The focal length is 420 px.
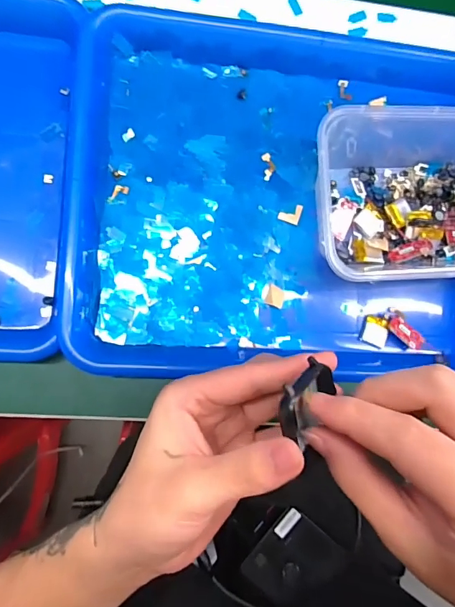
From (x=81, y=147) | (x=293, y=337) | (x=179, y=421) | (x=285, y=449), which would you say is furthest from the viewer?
(x=293, y=337)

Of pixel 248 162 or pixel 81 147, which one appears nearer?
pixel 81 147

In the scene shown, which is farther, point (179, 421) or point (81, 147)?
point (81, 147)

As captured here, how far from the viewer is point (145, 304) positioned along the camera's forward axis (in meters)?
0.296

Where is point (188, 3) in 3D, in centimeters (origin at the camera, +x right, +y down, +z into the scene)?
(-3.0, -23.1, 32.6)

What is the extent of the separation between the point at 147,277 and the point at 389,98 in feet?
0.779

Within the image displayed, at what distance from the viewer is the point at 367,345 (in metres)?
0.319

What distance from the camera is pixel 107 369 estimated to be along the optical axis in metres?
0.275

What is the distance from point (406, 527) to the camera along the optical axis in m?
0.173

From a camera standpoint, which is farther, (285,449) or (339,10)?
(339,10)

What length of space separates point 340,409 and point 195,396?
73mm

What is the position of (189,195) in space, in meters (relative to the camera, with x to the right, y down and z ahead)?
(-0.027, -0.078, 0.304)

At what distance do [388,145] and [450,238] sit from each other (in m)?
0.087

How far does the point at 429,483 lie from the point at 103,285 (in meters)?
0.229

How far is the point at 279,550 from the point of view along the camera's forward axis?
0.368 meters

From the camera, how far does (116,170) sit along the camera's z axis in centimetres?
30.0

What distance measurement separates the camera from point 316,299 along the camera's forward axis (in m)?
0.317

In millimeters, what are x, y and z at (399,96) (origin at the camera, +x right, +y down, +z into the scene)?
(136, -164, 332)

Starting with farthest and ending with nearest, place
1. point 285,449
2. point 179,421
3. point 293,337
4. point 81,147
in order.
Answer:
point 293,337 → point 81,147 → point 179,421 → point 285,449

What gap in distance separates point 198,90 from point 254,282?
148 mm

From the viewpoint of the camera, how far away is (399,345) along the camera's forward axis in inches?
12.54

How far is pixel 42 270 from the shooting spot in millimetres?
298

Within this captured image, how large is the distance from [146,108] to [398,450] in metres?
0.276
